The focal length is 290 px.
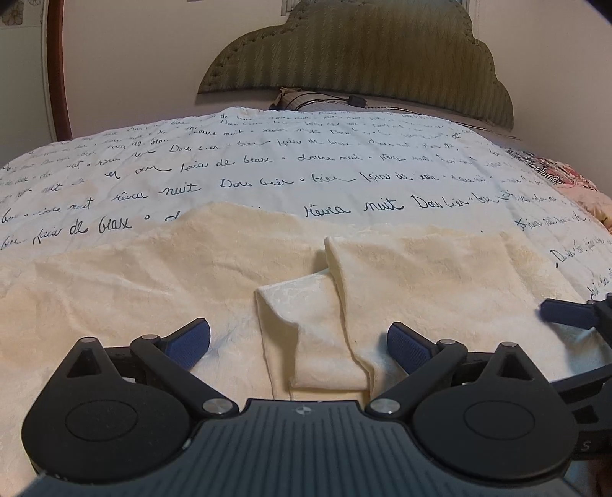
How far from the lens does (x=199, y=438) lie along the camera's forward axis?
49 millimetres

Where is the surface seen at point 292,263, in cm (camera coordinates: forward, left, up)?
(16.0, 0.6, -0.3)

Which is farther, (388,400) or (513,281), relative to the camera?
(513,281)

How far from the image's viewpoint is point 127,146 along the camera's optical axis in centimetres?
38.3

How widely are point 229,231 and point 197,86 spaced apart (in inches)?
51.65

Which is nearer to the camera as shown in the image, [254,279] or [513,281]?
[254,279]

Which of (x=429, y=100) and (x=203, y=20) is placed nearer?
(x=203, y=20)

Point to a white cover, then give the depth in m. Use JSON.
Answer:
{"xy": [306, 172], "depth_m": 0.320}

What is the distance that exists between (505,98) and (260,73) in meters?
1.65

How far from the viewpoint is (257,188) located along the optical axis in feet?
0.93

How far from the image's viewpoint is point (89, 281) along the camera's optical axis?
0.437 feet

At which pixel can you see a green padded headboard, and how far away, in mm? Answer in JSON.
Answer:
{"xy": [363, 57], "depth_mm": 1158}

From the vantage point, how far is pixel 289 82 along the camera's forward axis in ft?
3.90

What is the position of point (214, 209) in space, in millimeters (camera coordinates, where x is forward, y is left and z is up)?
(194, 62, 34)

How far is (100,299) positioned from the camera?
12.6 centimetres

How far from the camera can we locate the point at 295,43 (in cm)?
106.5

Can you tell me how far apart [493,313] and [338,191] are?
0.19 m

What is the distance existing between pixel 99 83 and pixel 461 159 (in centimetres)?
152.9

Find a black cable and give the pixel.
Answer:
[344,101]

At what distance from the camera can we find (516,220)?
28.2 cm
